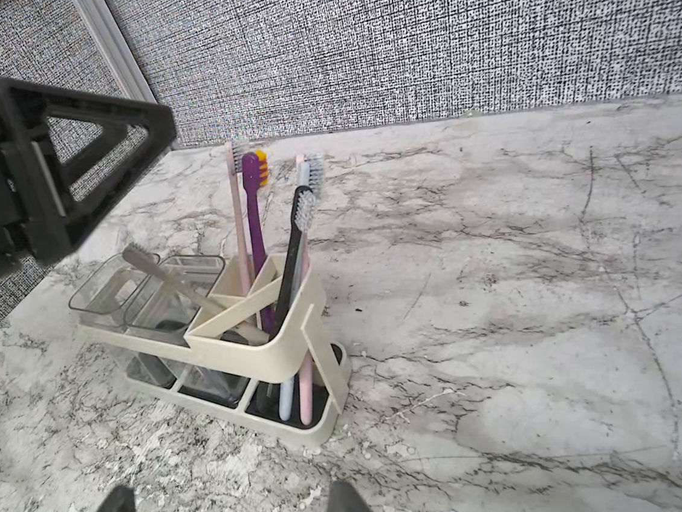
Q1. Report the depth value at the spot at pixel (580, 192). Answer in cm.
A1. Its depth is about 45.5 centimeters.

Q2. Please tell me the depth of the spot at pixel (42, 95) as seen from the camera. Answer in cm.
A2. It's 14.5 centimeters away.

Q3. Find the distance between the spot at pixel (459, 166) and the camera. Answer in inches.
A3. Close to 21.3 inches.

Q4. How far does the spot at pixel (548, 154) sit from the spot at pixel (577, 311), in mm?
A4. Best guess: 208 millimeters.

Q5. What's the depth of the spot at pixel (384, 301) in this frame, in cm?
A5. That's 41.3 centimeters.

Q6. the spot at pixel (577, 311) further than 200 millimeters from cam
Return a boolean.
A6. true

